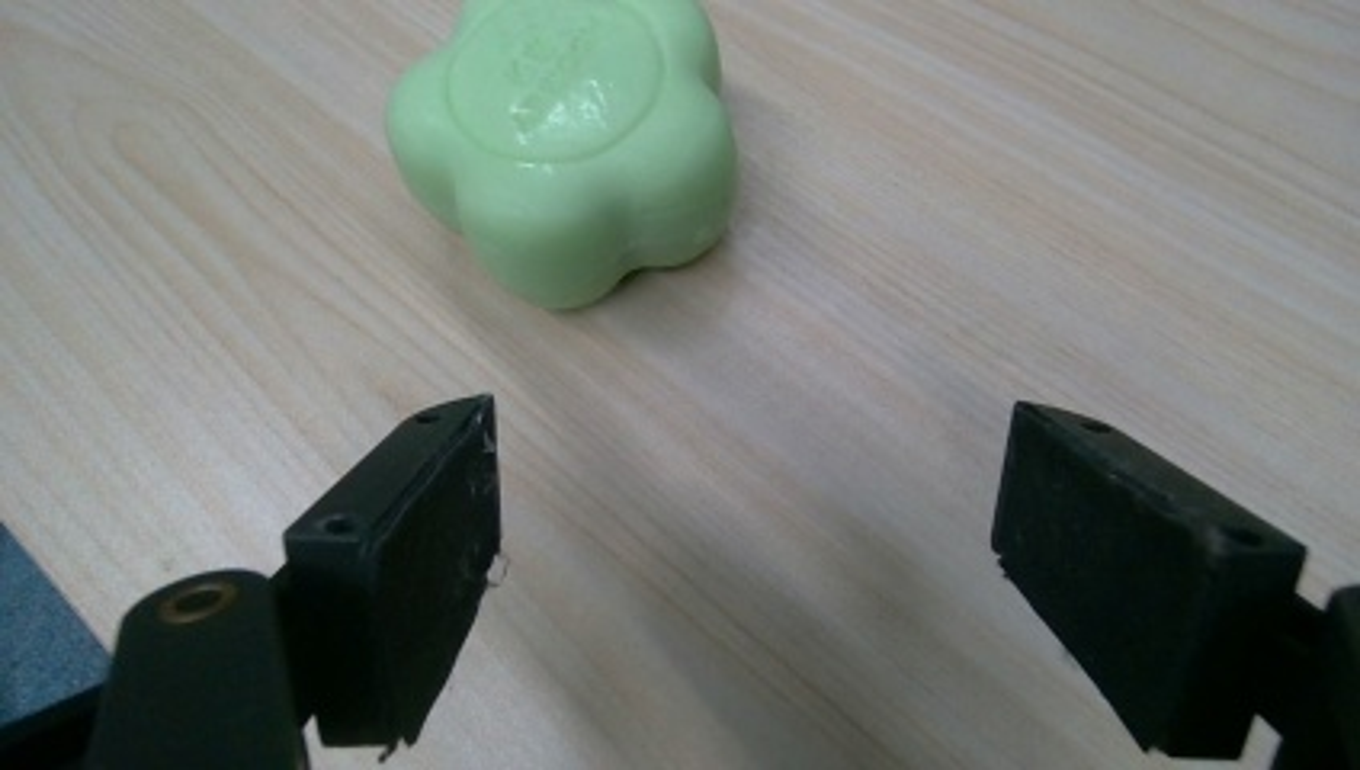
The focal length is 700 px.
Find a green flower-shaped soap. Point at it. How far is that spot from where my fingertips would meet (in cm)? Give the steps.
Where the fingertips would meet: at (734, 425), depth ~ 11.2 cm
Green flower-shaped soap: at (559, 133), depth ~ 11.7 cm
Forward = object depth - fingertip depth = 11.7 - 11.2 = 0.5 cm
Right of the fingertips ~ -2.9 cm
Down from the fingertips ~ -4.9 cm
Total distance = sqrt(forward**2 + right**2 + down**2) = sqrt(0.5**2 + (-2.9)**2 + (-4.9)**2) = 5.7 cm
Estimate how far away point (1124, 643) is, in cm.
7.1
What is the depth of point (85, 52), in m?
0.18
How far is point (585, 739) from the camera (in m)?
0.12
